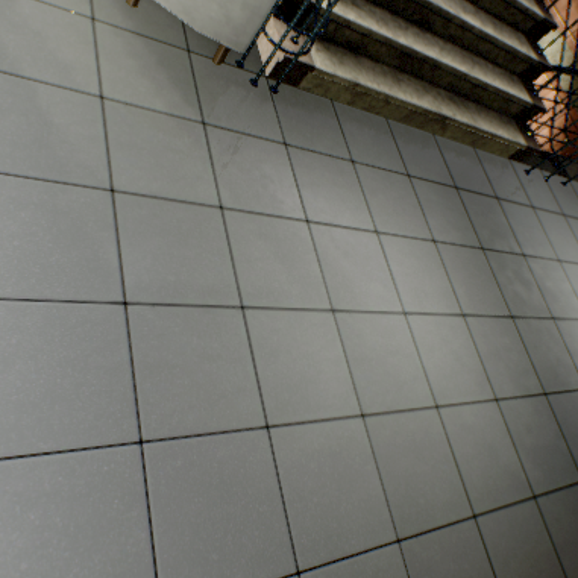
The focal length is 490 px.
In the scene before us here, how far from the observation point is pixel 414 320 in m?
2.64

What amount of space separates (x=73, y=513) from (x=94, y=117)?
61.6 inches

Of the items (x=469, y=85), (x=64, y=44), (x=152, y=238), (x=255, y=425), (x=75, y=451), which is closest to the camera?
(x=75, y=451)

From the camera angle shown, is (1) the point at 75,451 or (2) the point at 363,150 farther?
(2) the point at 363,150

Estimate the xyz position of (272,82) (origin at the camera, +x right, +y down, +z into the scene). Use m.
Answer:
(-0.11, -1.21, 2.91)

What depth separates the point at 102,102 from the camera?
210 centimetres

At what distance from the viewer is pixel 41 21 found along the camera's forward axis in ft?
6.91

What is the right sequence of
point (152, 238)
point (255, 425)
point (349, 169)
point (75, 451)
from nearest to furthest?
point (75, 451), point (255, 425), point (152, 238), point (349, 169)

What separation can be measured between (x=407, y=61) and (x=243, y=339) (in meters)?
2.52

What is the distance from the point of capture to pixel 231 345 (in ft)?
6.26

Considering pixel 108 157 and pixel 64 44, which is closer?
pixel 108 157

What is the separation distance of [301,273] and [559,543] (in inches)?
72.8

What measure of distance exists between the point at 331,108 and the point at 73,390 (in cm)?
241

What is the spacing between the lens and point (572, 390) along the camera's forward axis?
3229mm

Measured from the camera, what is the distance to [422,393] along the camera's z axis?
2.42 metres

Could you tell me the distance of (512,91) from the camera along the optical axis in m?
4.09

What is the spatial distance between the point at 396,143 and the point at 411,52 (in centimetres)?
59

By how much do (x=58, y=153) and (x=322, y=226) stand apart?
51.3 inches

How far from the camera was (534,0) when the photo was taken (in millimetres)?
4311

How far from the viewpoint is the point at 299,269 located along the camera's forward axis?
7.62 feet

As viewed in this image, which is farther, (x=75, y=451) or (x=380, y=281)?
(x=380, y=281)

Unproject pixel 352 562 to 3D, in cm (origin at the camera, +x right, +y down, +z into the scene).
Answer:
(23, 101, 178)

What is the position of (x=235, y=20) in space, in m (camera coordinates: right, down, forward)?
(-0.27, -1.32, 2.43)
